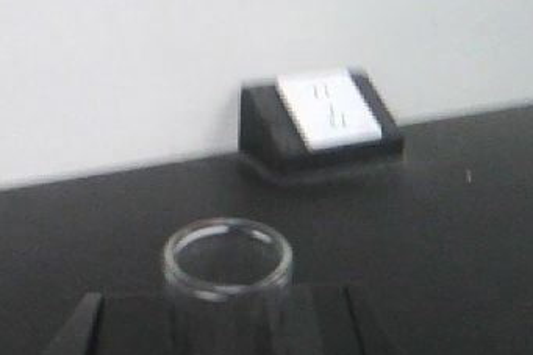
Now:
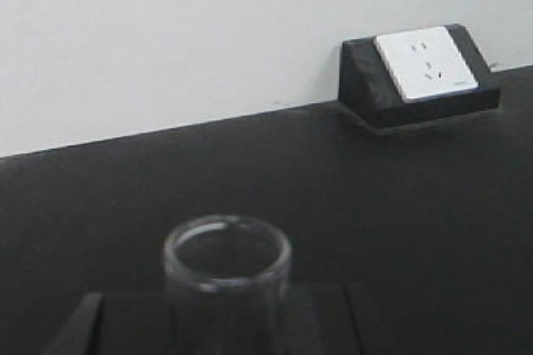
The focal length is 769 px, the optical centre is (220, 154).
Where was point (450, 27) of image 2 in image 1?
[353, 73]
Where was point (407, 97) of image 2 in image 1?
[311, 146]
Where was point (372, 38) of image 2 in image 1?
[274, 83]
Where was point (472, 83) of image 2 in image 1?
[376, 133]
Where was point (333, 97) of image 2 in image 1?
[233, 145]
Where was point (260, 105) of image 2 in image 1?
[153, 154]
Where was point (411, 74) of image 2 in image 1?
[315, 121]
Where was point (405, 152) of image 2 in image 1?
[311, 201]
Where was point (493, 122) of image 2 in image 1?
[399, 172]
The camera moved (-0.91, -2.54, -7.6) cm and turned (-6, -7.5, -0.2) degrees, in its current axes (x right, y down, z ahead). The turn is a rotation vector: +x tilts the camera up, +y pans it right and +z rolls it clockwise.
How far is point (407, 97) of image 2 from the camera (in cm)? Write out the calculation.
Match in image 1: (311, 146)
Lens distortion: small
Corrected for the turn = (311, 146) rotated by (6, 7.5, 0.2) degrees = (417, 64)
Parallax in y = 64 - 97 = -33 px
Pixels from centre = 64 - 154 = -90 px
Depth = (focal length × move down - pixels from centre × move ahead) / parallax = (769 × (-2.54) - (-90) × (-7.6)) / (-33) = (-1953.26 - 684) / (-33) = -2637.26 / (-33) = 79.9 cm
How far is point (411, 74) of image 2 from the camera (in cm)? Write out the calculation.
Match in image 1: (315, 121)
Lens distortion: small
Corrected for the turn = (315, 121) rotated by (6, 7.5, 0.2) degrees = (421, 38)
Parallax in y = 38 - 74 = -36 px
Pixels from centre = 38 - 154 = -116 px
Depth = (focal length × move down - pixels from centre × move ahead) / parallax = (769 × (-2.54) - (-116) × (-7.6)) / (-36) = (-1953.26 - 881.6) / (-36) = -2834.86 / (-36) = 78.7 cm
